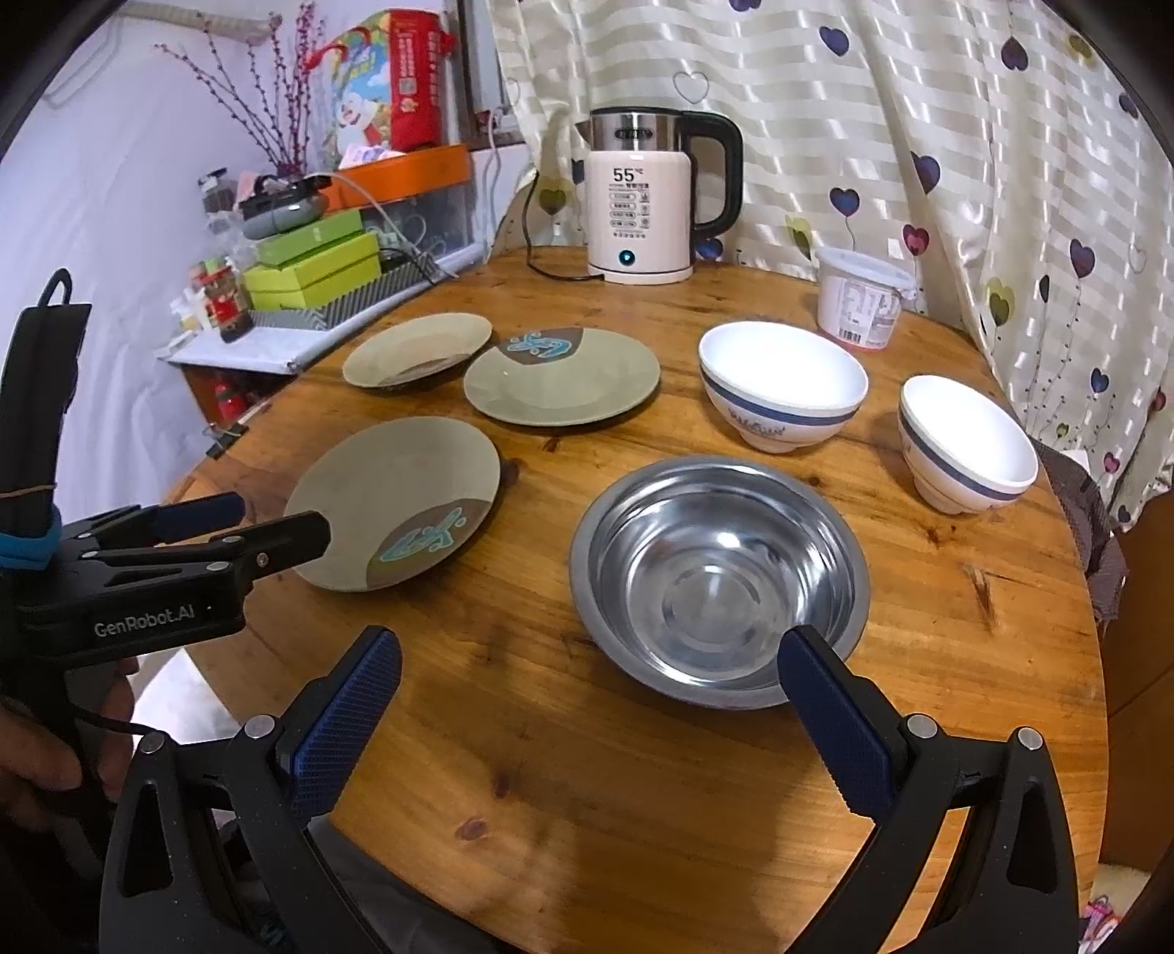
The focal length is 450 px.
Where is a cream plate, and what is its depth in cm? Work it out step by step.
Position in the image: (552, 376)
Endpoints: (465, 376), (659, 376)
Span in pixels = 659 − 465 = 194 px
Actual span ≈ 15.1 cm
Depth = focal length × actual span / span in pixels = 450 × 15.1 / 194 = 35.0 cm
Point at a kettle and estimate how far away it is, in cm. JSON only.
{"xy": [642, 166], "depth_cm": 42.3}
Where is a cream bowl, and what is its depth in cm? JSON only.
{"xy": [784, 385], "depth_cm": 28.9}
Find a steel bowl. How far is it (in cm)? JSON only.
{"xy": [698, 561], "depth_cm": 22.4}
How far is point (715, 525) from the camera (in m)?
0.226
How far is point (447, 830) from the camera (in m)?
0.138
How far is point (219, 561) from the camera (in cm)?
10.3
